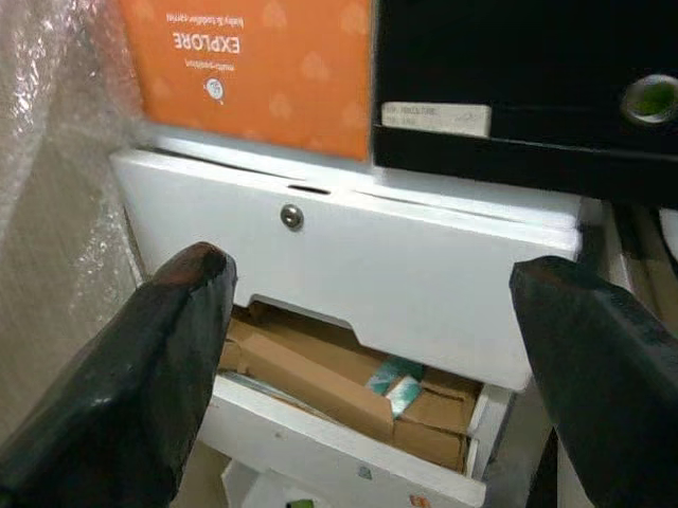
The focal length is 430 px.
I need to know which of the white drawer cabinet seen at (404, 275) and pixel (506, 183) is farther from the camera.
Farther: the white drawer cabinet seen at (404, 275)

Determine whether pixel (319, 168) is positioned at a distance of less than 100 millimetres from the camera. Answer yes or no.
No

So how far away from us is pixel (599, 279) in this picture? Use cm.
Depth: 7.8 centimetres.

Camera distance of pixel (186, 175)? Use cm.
I'd say 36.7 centimetres.

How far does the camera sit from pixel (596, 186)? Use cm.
Roughly 25.6 centimetres from the viewpoint.

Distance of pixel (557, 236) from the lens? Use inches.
About 10.7 inches from the camera.

